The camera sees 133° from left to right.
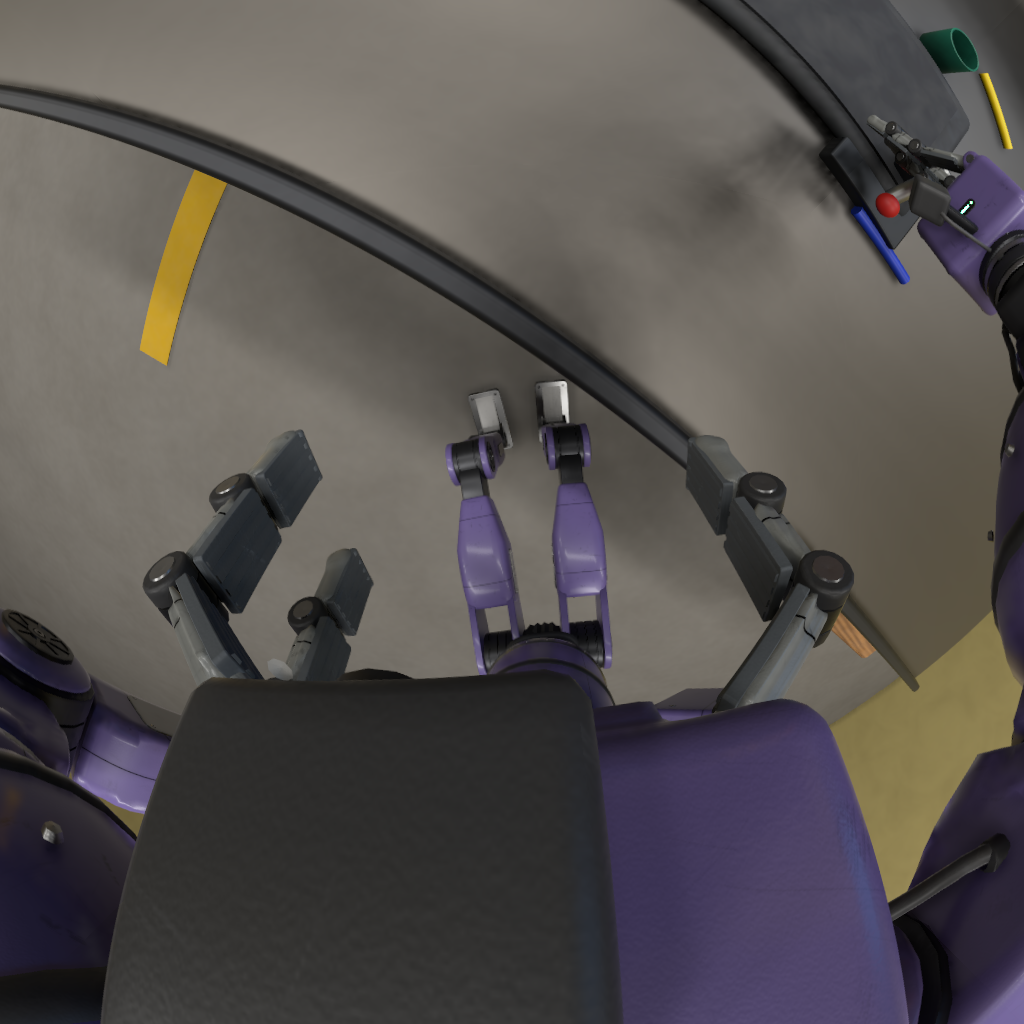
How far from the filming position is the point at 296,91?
0.231 m

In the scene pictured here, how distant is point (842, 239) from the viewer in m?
0.306

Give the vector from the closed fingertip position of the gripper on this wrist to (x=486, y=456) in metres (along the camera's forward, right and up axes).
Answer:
(0.737, -0.050, 0.104)

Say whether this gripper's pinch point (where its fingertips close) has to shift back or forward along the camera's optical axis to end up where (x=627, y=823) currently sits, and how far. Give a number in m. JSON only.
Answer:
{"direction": "back", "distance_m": 0.122}

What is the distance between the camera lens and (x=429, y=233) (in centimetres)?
33.0

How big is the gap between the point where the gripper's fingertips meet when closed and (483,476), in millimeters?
770

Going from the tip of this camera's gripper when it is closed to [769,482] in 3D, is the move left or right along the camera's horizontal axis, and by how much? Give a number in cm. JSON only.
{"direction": "right", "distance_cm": 7.6}

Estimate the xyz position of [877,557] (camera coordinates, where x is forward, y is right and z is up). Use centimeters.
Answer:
(57.7, 62.9, -7.8)

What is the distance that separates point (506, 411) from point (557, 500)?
22.73 inches

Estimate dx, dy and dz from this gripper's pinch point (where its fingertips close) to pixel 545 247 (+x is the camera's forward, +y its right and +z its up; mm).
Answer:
(186, 31, 223)

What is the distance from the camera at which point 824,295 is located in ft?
1.134

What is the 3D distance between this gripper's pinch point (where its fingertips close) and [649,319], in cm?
31.2

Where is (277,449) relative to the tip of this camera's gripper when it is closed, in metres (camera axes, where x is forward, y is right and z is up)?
(-0.028, -0.073, 0.011)

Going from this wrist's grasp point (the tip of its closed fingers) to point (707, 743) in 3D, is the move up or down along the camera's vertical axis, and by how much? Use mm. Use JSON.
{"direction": "down", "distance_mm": 32}

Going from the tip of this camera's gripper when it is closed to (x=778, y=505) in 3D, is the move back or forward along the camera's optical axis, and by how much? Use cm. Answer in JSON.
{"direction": "back", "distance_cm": 4.5}

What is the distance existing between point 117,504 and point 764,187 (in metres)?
2.507

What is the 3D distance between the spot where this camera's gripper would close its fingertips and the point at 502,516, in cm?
145.3

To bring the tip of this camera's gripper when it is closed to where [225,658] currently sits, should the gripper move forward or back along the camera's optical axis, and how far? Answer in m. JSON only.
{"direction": "back", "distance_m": 0.093}

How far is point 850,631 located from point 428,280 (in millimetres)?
1843

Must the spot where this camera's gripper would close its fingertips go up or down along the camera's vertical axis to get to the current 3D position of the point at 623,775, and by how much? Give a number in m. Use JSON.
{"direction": "down", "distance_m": 0.034}
